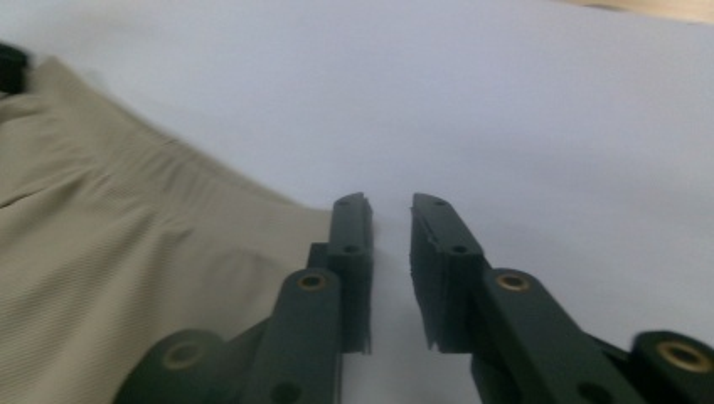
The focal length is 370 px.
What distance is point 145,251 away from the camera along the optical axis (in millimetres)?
138

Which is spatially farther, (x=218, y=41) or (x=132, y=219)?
(x=218, y=41)

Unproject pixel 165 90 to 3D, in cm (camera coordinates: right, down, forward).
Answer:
(-11.7, -6.8, 22.3)

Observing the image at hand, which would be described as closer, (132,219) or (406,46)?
(132,219)

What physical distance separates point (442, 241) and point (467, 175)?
0.276 ft

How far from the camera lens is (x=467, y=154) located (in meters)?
0.162

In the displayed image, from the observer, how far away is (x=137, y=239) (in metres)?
0.146

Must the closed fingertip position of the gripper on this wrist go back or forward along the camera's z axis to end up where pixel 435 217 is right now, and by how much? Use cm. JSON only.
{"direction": "back", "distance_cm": 2.4}

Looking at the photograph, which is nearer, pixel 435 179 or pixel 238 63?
pixel 435 179

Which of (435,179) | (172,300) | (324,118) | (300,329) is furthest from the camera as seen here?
(324,118)

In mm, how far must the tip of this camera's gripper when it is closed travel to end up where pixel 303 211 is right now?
43

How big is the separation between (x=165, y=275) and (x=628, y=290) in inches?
6.17

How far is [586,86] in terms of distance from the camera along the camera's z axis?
176 millimetres

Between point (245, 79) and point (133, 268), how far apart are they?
131 mm

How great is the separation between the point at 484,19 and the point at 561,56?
0.178 feet

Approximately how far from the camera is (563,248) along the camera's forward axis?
0.131 meters

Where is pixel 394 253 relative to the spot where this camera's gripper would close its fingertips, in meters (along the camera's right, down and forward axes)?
(0.006, 0.013, 0.026)

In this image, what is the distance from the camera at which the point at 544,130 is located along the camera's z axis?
0.537 feet

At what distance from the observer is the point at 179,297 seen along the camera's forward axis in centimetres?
11.9

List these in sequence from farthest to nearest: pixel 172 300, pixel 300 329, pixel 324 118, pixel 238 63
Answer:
1. pixel 238 63
2. pixel 324 118
3. pixel 172 300
4. pixel 300 329

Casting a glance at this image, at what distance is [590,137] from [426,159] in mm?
71

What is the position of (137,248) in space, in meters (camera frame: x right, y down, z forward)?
(-0.085, 0.018, 0.141)

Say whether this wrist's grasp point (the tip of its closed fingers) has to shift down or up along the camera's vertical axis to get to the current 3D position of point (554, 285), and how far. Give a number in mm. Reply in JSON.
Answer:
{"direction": "down", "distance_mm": 22}

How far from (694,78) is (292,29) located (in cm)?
22.1

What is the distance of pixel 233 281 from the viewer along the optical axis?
4.75 inches

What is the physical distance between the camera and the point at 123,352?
0.336 feet

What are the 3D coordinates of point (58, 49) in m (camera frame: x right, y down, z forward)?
(-0.225, -0.115, 0.274)
